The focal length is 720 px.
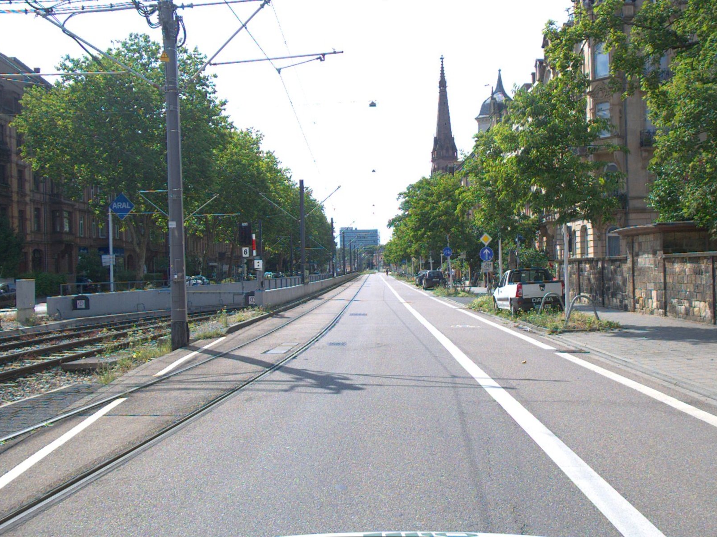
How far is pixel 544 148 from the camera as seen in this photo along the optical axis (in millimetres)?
19060

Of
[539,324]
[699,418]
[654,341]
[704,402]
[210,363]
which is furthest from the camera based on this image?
[539,324]

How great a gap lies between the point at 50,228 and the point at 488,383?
7113 centimetres

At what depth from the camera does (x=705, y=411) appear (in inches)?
311

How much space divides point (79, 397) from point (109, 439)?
8.84ft

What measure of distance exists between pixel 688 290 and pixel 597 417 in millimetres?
13463

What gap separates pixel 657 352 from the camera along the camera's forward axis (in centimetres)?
1259

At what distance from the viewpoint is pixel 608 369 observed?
11.2 m

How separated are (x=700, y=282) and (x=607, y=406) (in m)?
12.2

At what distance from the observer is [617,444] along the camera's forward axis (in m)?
6.35

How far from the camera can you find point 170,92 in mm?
15809

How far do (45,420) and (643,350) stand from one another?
10155mm

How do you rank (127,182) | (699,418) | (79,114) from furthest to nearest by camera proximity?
(127,182)
(79,114)
(699,418)

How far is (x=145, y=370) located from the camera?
459 inches

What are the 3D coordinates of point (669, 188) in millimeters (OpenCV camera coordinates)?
(10052, -2462, 23052)

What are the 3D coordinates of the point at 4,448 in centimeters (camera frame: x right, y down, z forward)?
(-312, 152, 650)

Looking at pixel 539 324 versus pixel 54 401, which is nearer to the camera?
pixel 54 401

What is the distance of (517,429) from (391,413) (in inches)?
55.9

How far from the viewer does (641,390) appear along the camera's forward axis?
360 inches

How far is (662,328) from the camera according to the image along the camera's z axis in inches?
661

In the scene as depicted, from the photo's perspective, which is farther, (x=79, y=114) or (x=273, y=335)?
(x=79, y=114)

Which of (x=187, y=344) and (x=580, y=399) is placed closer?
(x=580, y=399)

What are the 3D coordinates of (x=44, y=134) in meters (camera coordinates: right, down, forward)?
(-24.35, -9.96, 56.90)
